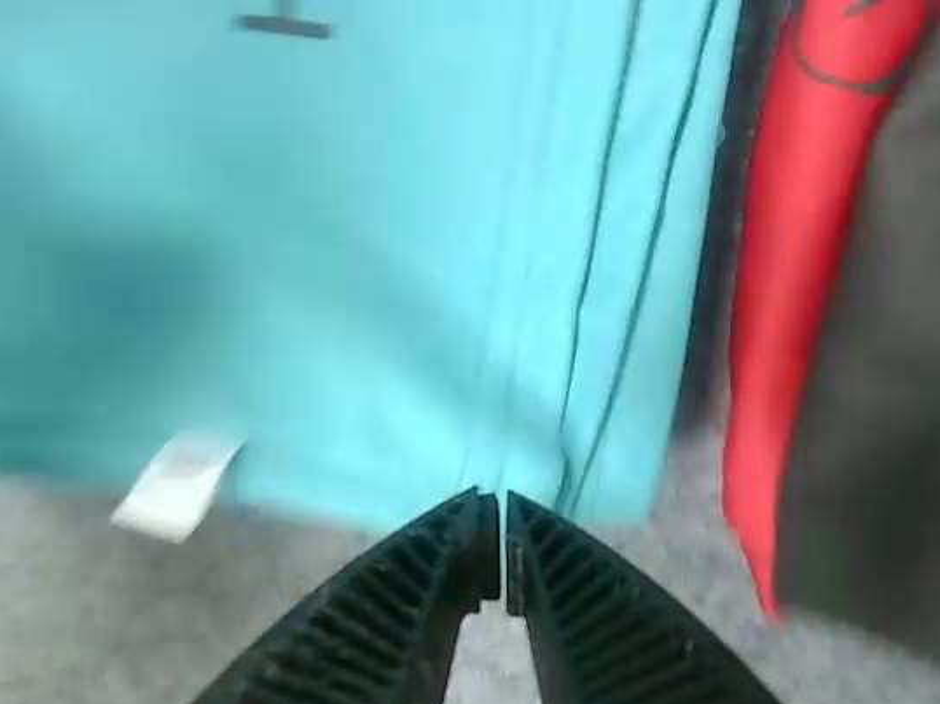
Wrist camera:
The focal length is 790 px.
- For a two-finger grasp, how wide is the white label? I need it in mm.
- Around 16 mm, I'd say.
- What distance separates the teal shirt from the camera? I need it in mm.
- About 157 mm from the camera.
